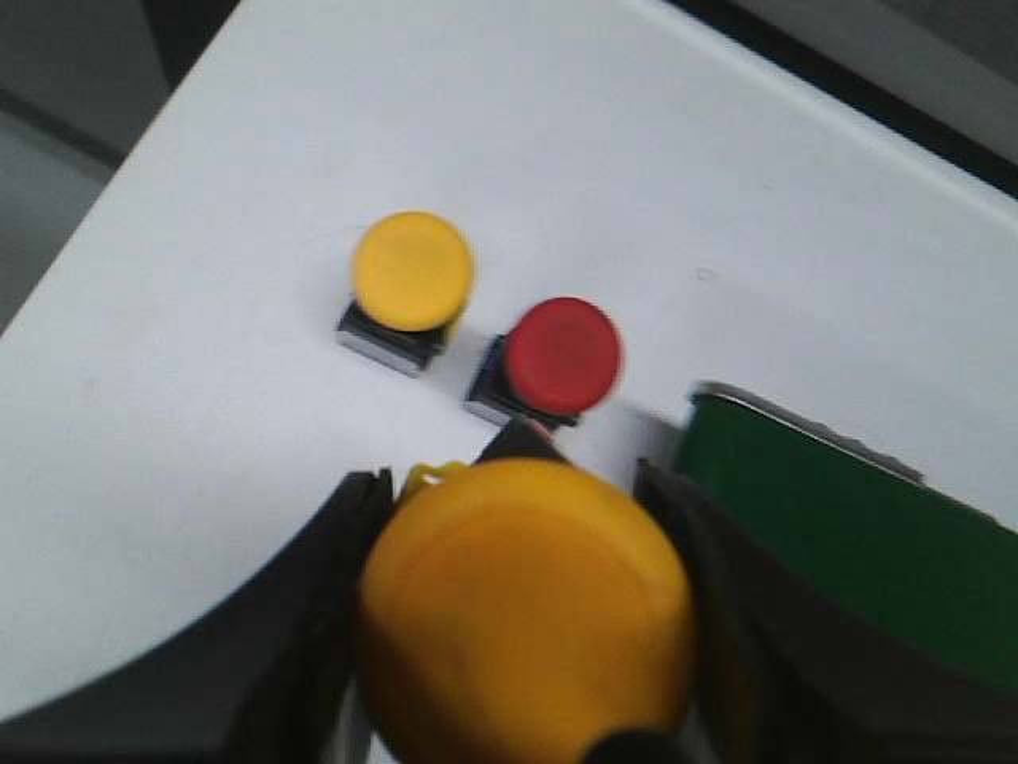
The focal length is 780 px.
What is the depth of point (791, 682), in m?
0.07
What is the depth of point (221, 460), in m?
0.28
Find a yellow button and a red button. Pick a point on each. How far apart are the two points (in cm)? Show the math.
Yellow button: at (411, 261), depth: about 24.0 cm
Red button: at (563, 349), depth: about 24.5 cm
Gap across the image: about 5.5 cm
Depth gap = 24.5 - 24.0 = 0.5 cm
Straight-line distance = sqrt(gap across the image^2 + depth gap^2) = sqrt(5.5^2 + 0.5^2) = 5.5 cm
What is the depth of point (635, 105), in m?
0.36
